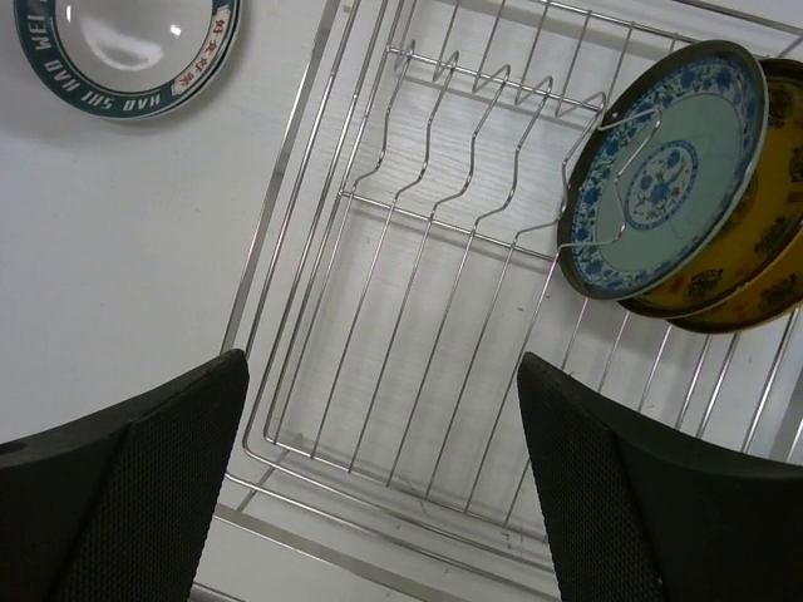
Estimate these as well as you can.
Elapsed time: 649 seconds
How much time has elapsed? 649 seconds have elapsed.
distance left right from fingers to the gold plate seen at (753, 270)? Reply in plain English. Approximately 18 centimeters to the right.
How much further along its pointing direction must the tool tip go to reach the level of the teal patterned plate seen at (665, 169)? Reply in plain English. Roughly 16 centimeters.
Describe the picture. A gripper hovers over a metal dish rack holding a few patterned plates, with a white and green dish beside it on a white surface.
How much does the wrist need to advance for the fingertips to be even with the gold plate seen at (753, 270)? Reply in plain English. The gold plate seen at (753, 270) is 8 centimeters ahead.
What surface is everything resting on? A white tabletop
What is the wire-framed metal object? A dish rack
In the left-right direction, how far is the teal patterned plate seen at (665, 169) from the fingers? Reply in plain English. From here, 16 centimeters to the right.
